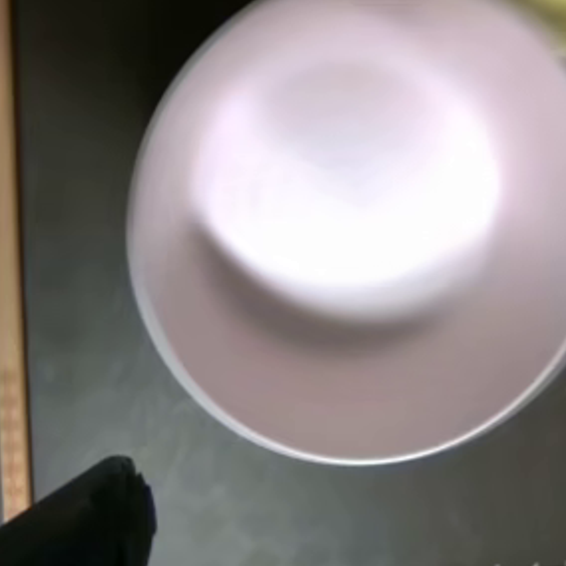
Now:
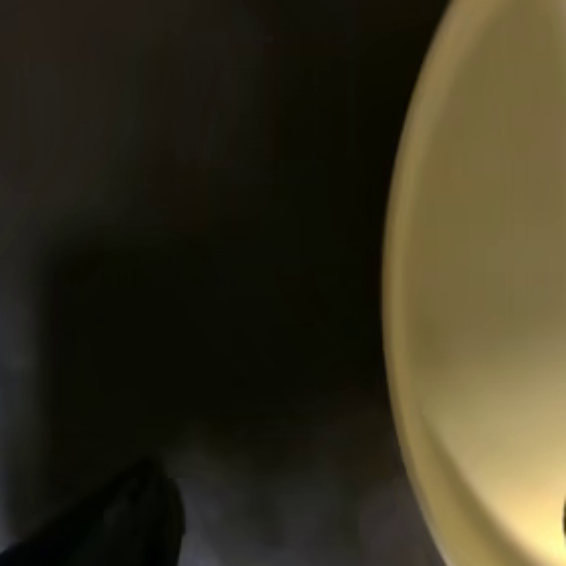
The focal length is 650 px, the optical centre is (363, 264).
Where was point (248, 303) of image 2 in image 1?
out of view
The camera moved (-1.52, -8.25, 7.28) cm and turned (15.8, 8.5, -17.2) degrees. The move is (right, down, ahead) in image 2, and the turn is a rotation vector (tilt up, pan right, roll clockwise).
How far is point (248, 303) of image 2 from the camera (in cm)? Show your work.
Match in image 1: out of view, so can't triangulate
Estimated depth ~ 11.2 cm
